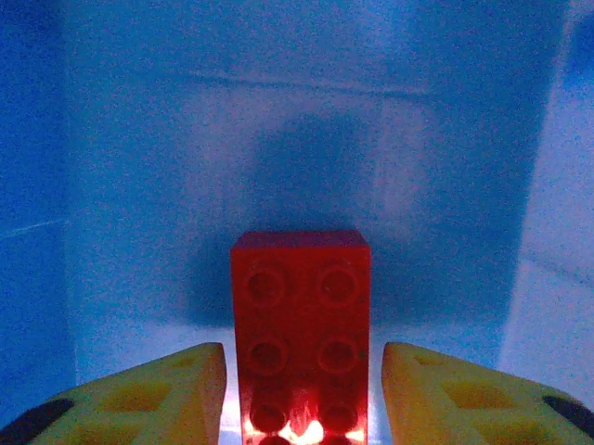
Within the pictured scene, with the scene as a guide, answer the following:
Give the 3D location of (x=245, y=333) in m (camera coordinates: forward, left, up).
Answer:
(0.082, 0.012, -0.024)

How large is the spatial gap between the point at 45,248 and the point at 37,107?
0.04 meters

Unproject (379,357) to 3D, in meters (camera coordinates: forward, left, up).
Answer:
(0.106, -0.024, -0.038)

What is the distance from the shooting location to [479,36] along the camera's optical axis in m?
0.09

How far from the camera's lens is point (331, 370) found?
3.19 inches

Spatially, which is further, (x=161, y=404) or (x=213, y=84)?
(x=213, y=84)

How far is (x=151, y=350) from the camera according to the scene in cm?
10.7

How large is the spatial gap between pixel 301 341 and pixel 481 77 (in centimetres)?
7.8

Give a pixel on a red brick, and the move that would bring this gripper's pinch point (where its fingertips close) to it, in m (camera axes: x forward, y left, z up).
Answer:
(300, 324), offset (-0.011, 0.001, 0.012)

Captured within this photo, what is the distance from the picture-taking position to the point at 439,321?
4.06 inches

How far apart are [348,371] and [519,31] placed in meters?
0.09

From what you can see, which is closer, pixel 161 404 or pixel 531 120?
pixel 161 404

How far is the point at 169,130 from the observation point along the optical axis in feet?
0.31

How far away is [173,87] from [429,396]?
9.0 centimetres

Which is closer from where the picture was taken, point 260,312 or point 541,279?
point 260,312

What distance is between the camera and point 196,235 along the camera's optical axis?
100 mm

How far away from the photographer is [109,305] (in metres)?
0.10

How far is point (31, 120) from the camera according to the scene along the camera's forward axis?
0.276 feet
